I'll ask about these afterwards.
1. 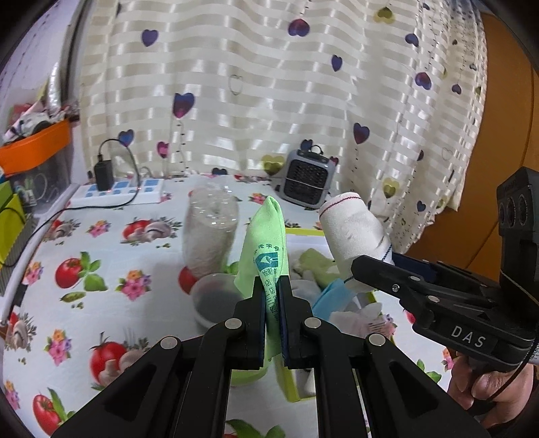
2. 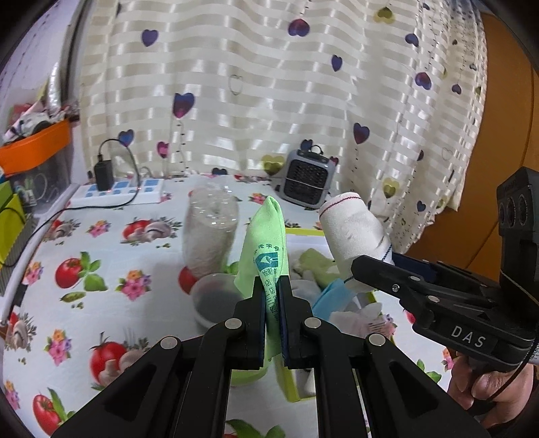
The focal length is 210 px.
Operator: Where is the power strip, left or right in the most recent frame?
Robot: Left
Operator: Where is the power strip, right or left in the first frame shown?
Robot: Left
